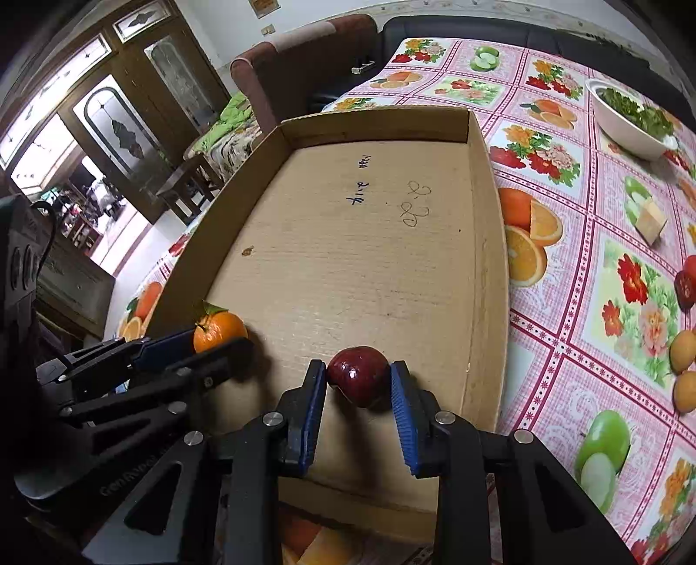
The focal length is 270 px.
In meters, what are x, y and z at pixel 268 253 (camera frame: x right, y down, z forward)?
(-0.066, -0.035, 0.194)

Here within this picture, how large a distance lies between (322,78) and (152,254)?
6.598ft

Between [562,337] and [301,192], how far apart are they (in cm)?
22.8

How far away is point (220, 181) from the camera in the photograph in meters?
1.668

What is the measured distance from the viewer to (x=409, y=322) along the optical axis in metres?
0.143

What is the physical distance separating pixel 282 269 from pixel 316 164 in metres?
0.128

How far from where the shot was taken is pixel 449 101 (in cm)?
25.8

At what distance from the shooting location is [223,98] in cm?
219.8

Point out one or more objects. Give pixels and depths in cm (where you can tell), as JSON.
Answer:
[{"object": "small pale block", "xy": [650, 224]}, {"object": "orange", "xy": [218, 328], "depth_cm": 13.5}, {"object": "dark red apple", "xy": [359, 377], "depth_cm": 11.1}]

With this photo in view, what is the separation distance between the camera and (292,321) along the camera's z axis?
160mm

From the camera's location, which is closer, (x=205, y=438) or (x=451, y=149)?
(x=205, y=438)

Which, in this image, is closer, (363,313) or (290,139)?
(363,313)

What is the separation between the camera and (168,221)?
81.81 inches

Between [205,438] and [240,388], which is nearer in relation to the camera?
[205,438]

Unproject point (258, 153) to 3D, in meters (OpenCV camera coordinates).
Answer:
(-0.098, -0.147, 0.228)

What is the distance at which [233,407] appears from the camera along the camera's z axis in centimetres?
14.3

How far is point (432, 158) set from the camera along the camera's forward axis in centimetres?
20.6

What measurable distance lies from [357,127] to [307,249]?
0.497 feet
